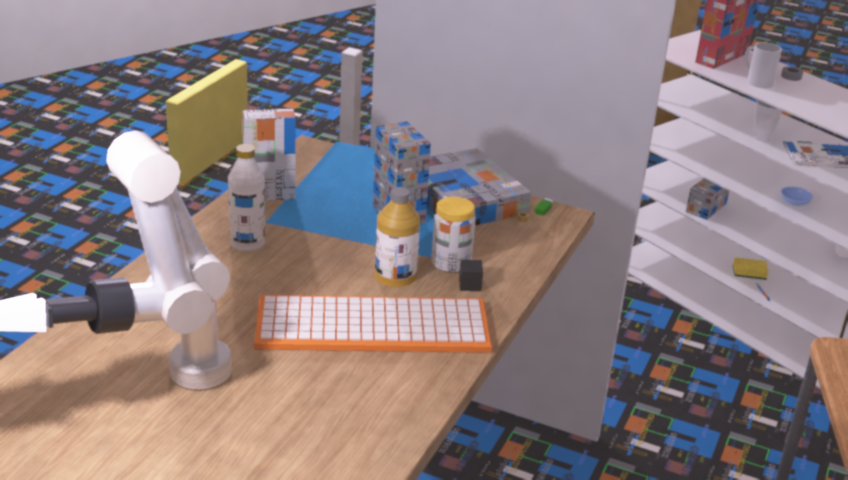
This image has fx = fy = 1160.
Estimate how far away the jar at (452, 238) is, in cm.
194.9
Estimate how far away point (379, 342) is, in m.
1.756
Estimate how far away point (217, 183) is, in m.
3.886
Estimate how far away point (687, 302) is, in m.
3.418
